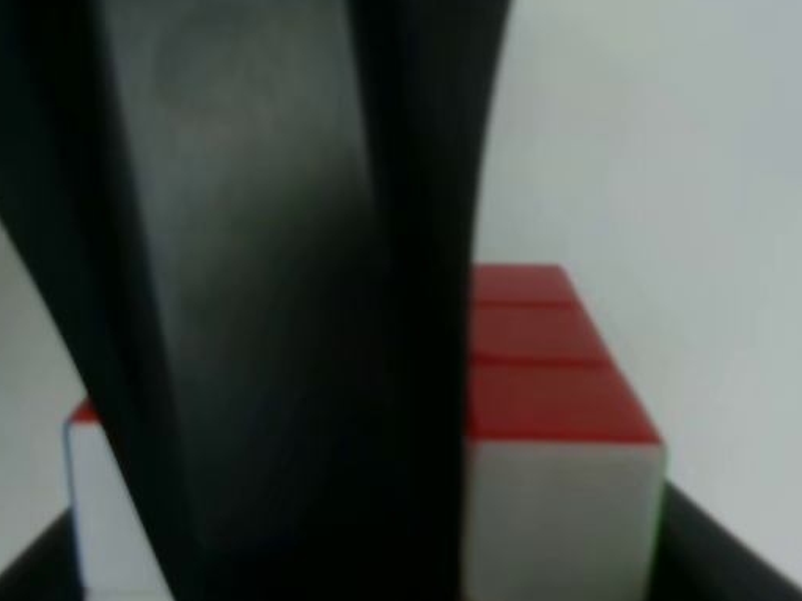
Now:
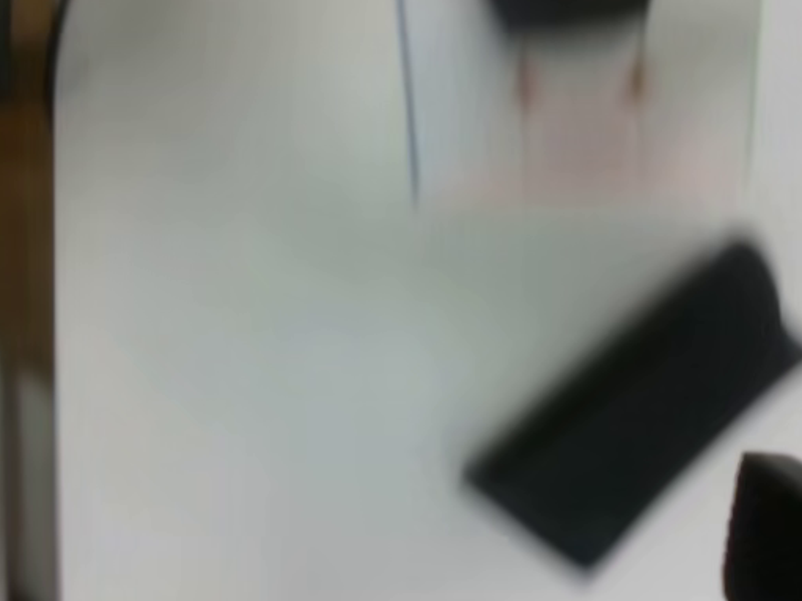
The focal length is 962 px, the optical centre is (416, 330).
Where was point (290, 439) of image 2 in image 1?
out of view
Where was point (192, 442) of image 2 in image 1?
out of view
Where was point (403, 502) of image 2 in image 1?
out of view
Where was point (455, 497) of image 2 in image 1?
out of view
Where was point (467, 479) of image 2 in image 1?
out of view
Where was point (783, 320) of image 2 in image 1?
out of view
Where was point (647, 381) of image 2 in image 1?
out of view
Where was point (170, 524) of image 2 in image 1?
out of view
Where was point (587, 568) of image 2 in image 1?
out of view
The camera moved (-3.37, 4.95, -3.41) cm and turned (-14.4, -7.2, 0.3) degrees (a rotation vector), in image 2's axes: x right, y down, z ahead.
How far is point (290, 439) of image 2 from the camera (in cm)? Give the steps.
In image 1: out of view, so can't triangulate
Depth ≈ 42.1 cm
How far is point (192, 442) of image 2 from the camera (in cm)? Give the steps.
In image 1: out of view, so can't triangulate
Depth ≈ 41.8 cm
